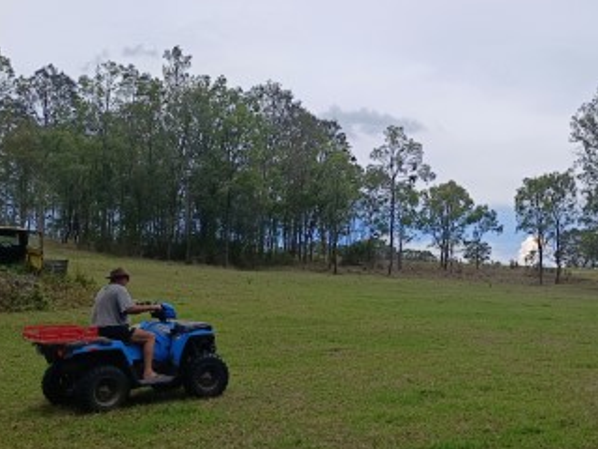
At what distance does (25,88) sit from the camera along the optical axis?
6611 cm

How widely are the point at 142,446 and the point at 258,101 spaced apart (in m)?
56.3

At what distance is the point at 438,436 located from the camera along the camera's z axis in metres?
7.11

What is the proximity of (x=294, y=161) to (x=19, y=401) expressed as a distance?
167ft

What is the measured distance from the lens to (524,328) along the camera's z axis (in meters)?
18.1

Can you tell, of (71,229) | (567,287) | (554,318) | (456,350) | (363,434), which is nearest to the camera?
(363,434)

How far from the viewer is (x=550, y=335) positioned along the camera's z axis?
1631 cm

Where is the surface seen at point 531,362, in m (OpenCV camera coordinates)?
(4.57, 2.71, 12.15)

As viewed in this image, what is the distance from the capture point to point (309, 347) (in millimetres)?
14320

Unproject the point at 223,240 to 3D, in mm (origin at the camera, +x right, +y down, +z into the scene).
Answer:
(-6422, 1510, 59502)

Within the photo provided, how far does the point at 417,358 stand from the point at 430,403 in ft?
13.2

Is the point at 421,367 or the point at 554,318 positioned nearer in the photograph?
the point at 421,367

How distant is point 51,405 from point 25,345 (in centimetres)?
562

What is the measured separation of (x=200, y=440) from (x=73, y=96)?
5989 cm

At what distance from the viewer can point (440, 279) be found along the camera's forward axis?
55.4 m

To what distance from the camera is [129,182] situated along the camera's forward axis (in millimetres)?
57826

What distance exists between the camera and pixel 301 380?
1070 centimetres

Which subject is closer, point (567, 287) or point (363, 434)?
point (363, 434)

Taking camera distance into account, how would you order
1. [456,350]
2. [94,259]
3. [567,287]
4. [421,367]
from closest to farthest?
[421,367] → [456,350] → [94,259] → [567,287]

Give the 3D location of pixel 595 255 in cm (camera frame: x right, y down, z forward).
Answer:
(3555, 369, 7362)

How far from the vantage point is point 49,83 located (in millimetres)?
67666

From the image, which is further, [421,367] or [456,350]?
[456,350]

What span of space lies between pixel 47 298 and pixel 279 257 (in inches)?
1723
